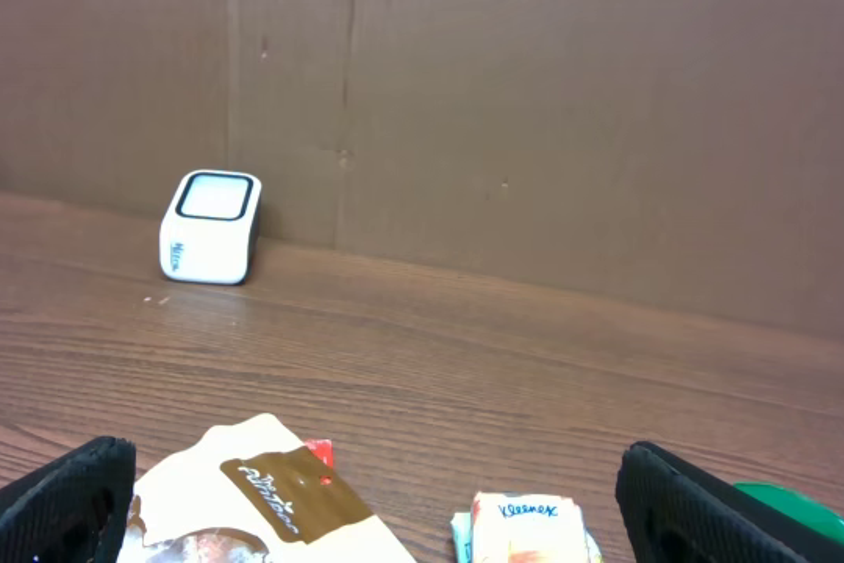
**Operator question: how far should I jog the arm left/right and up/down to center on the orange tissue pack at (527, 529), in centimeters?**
Right by 6.8 cm, then down by 13.1 cm.

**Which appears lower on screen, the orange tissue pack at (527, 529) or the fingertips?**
The orange tissue pack at (527, 529).

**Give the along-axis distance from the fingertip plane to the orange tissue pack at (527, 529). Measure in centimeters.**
9.3 cm.

